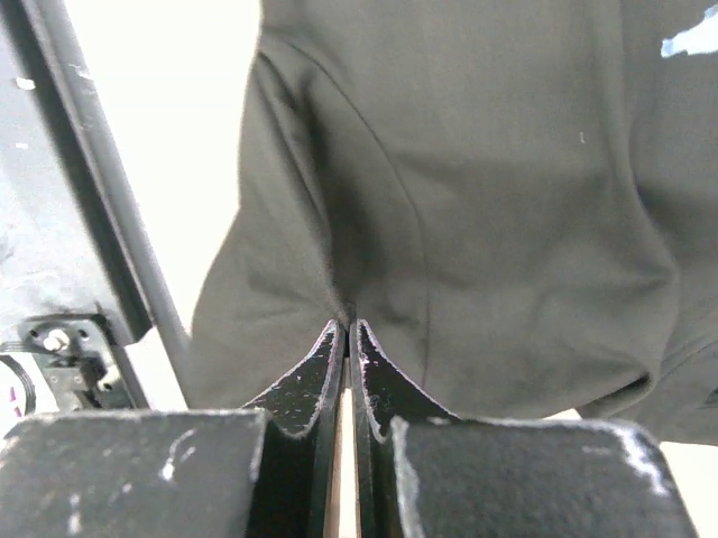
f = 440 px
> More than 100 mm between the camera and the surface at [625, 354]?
Yep.
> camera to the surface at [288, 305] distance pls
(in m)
About 0.205 m.
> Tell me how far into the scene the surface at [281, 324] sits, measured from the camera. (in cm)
About 20.8 cm.
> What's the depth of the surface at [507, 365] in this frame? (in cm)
About 19.8 cm.
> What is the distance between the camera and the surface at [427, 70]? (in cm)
About 16.5 cm.
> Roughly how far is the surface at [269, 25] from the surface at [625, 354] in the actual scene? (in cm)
About 19.4 cm.
